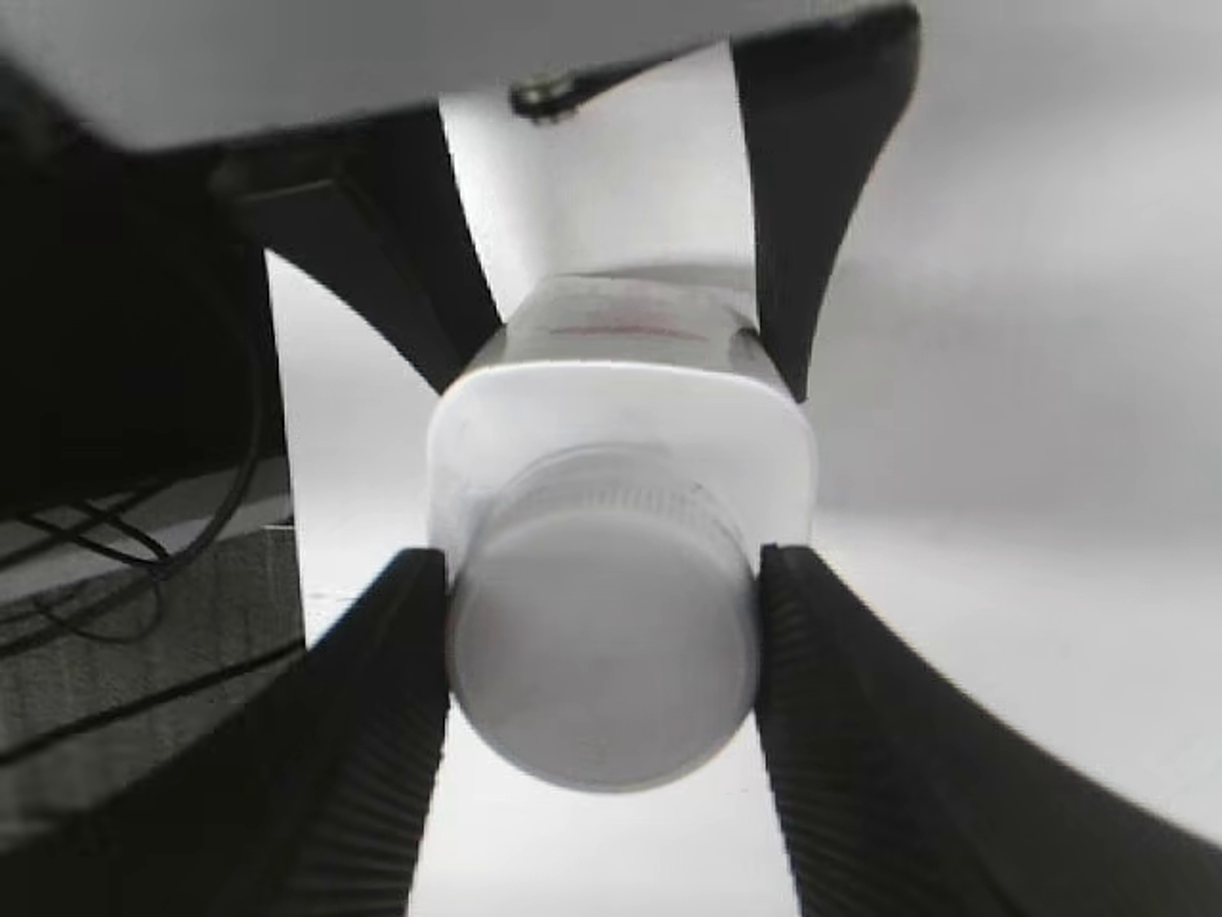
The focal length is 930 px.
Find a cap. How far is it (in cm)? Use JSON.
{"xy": [602, 652], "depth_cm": 11.0}
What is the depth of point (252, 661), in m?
1.075
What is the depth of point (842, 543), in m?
0.228
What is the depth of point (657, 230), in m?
0.216
